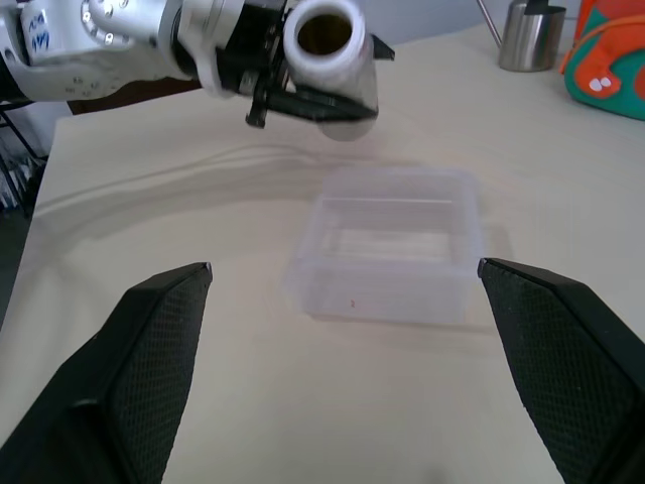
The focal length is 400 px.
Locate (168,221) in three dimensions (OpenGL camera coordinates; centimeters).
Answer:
(-12.4, 1.4, -32.7)

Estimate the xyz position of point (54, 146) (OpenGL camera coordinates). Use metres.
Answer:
(-0.329, 0.114, -0.489)

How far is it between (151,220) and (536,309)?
0.315m

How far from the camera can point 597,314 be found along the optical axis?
6.7cm

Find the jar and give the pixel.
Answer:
(329,45)

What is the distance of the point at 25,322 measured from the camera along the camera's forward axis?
25.0 centimetres

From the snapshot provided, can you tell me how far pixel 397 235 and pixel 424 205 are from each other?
0.042 meters

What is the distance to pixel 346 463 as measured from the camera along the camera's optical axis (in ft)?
0.475

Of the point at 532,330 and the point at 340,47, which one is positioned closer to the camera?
the point at 532,330

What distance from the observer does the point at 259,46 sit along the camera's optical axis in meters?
0.243

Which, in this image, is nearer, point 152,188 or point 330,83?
point 330,83

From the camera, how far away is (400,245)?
27.1 cm

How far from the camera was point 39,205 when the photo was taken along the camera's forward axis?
374mm

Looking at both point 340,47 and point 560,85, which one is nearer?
point 340,47

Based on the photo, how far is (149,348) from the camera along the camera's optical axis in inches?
2.56

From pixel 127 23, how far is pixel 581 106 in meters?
0.454

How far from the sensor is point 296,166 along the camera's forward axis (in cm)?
37.8

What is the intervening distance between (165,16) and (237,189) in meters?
0.147
